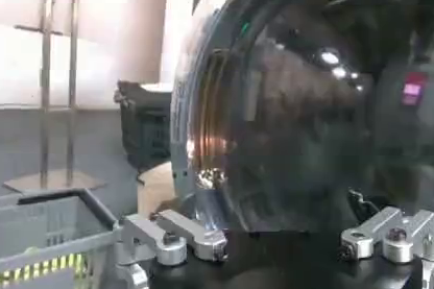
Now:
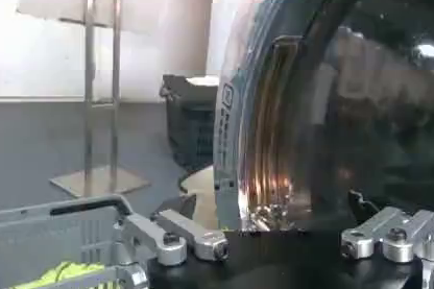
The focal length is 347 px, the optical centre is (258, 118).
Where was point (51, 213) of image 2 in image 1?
[19, 203]
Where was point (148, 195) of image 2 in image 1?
[108, 193]
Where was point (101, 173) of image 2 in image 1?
[58, 175]
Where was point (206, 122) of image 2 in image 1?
[157, 125]
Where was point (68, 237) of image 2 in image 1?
[33, 225]
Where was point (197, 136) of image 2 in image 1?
[151, 138]
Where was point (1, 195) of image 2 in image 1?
out of view
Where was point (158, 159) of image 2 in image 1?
[114, 162]
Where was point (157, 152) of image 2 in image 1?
[113, 156]
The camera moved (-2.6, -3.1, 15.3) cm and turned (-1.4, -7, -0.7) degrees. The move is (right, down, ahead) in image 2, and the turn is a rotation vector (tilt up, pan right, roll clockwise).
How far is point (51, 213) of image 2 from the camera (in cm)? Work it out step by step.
Match in image 1: (19, 203)
Lens distortion: small
Corrected for the turn = (19, 203) rotated by (1.4, 7, 0.7) degrees = (77, 186)
Shift in y = 186 - 213 = -27 px
Pixels from centre = 186 - 118 = 68 px
Depth = (focal length · move down - pixels from centre · move ahead) / shift = (347 · (-3.1) - 68 · 15.3) / (-27) = (-1075.7 - 1040.4) / (-27) = -2116.1 / (-27) = 78.4 cm
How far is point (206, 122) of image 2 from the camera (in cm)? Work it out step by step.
Match in image 1: (157, 125)
Lens distortion: small
Corrected for the turn = (157, 125) rotated by (1.4, 7, 0.7) degrees = (202, 115)
Shift in y = 115 - 122 = -7 px, too small to triangulate
Depth by eye ≈ 166.2 cm
